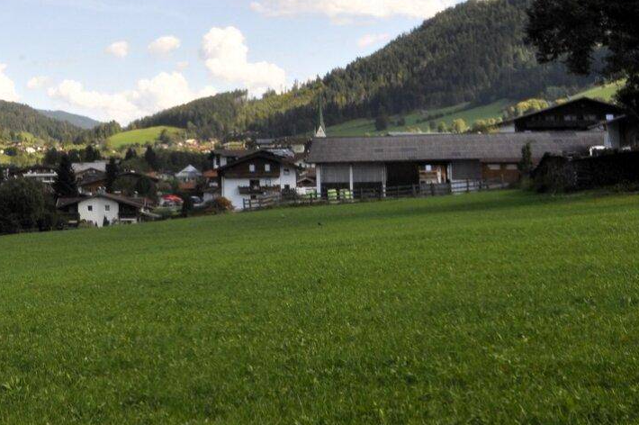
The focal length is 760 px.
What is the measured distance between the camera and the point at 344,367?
1002 cm

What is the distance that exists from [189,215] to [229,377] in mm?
62362

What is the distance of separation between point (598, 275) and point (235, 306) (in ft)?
22.6

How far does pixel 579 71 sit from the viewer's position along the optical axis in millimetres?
45117

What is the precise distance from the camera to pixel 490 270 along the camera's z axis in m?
17.2

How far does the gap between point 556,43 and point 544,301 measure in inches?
1327

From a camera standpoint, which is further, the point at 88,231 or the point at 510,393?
the point at 88,231

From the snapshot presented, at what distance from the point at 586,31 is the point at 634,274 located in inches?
1167

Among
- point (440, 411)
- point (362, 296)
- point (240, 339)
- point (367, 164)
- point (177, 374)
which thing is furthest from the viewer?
point (367, 164)

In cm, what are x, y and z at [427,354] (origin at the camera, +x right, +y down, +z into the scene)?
(130, 180, 1044)

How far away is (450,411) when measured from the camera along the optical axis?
8207mm

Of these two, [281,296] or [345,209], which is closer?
[281,296]

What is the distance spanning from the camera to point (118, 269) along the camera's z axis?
24.3 m

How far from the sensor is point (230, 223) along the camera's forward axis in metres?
48.7

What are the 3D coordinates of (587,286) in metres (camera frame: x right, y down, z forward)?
(4.54, 1.23, 14.55)

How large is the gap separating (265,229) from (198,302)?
80.7 ft

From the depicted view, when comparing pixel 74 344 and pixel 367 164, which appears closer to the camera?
pixel 74 344

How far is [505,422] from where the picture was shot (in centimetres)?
783

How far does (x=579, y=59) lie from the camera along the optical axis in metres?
44.0

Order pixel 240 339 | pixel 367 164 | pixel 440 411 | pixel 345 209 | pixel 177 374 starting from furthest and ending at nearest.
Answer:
pixel 367 164 > pixel 345 209 > pixel 240 339 > pixel 177 374 > pixel 440 411

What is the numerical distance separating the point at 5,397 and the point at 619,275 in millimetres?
11214

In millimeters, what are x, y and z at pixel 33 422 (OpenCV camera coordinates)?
(-3188, 2346, 8265)

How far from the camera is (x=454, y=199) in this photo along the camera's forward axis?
5592 cm
